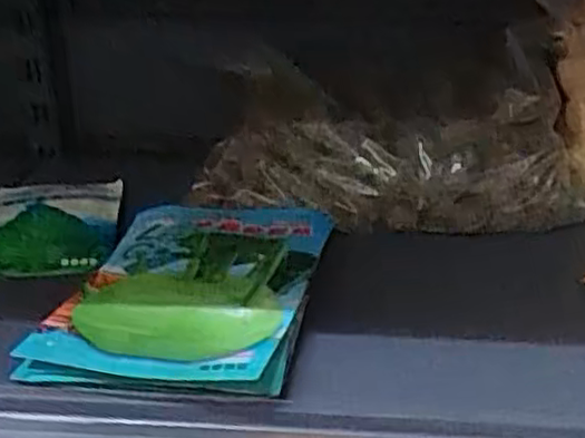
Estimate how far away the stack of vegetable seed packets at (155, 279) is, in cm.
46.3
